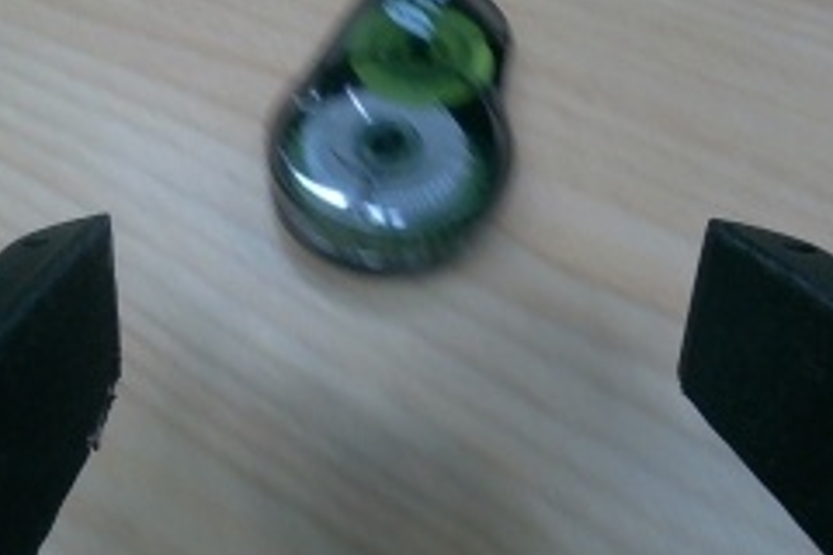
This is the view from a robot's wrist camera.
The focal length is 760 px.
The teardrop-shaped correction tape roller near (390, 133) is approximately 4.7cm in width.
